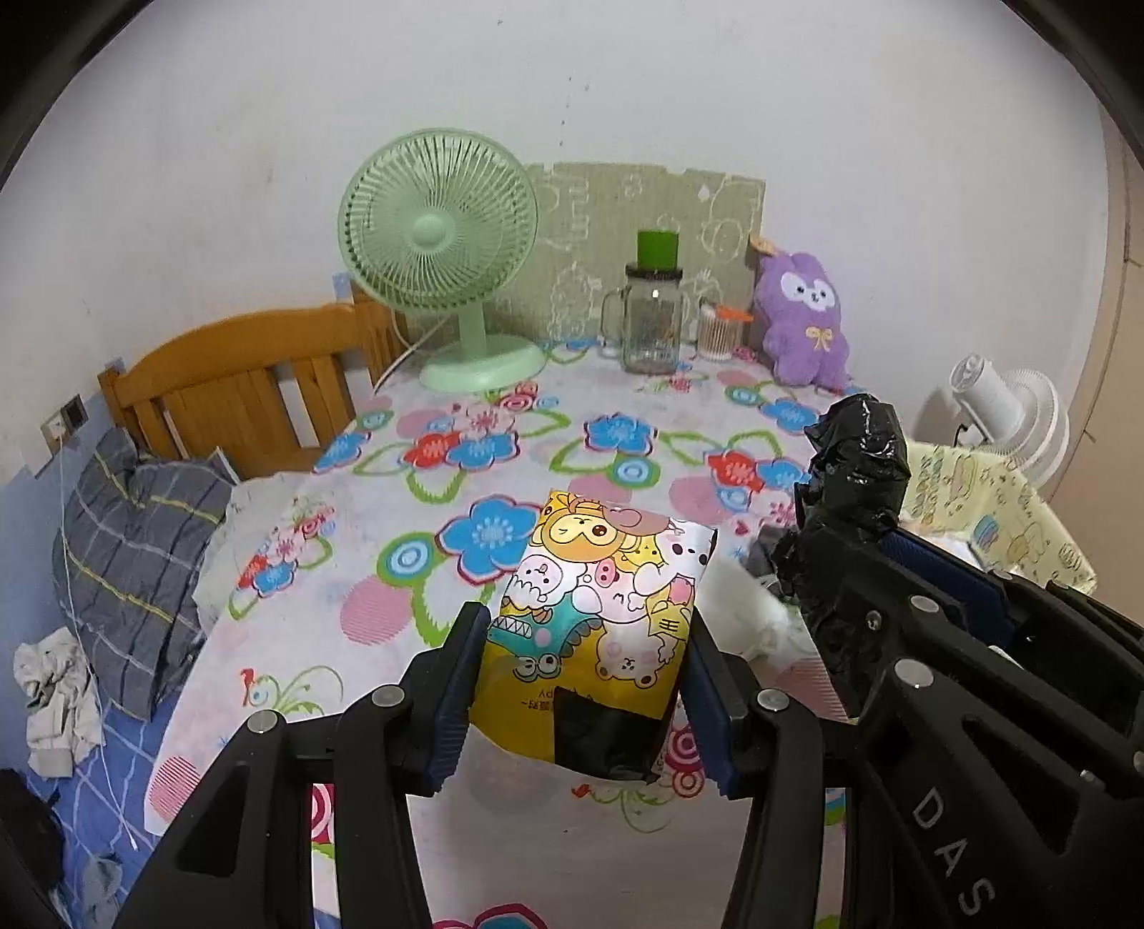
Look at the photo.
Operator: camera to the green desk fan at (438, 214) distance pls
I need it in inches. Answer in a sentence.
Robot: I'd estimate 13.6 inches.
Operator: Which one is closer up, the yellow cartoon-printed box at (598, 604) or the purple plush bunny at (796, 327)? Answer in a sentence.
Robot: It's the yellow cartoon-printed box.
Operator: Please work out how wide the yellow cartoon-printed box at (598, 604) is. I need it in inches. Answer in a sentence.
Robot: It measures about 1.8 inches.
